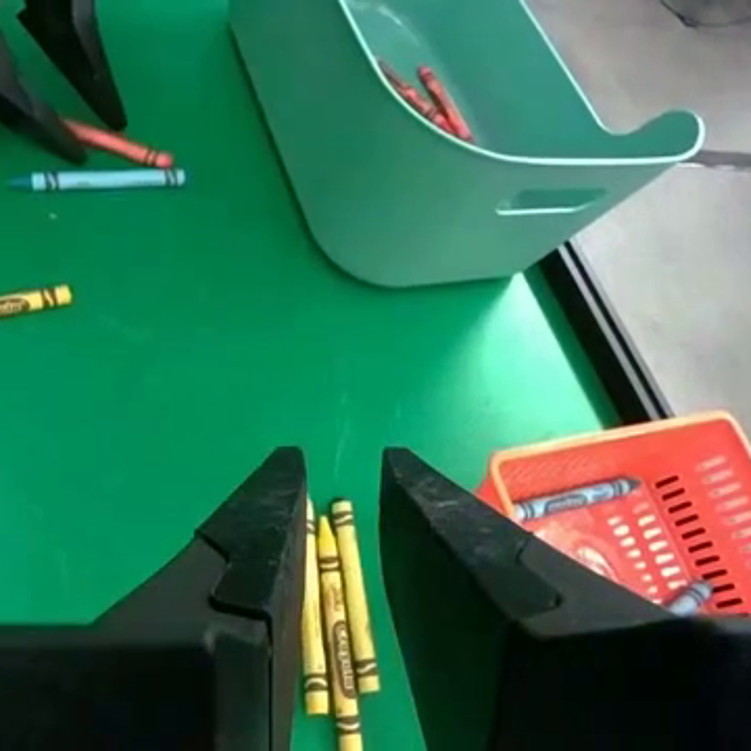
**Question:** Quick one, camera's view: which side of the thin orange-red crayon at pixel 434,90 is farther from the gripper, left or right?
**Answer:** Right.

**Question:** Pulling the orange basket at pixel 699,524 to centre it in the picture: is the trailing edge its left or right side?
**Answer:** Right.

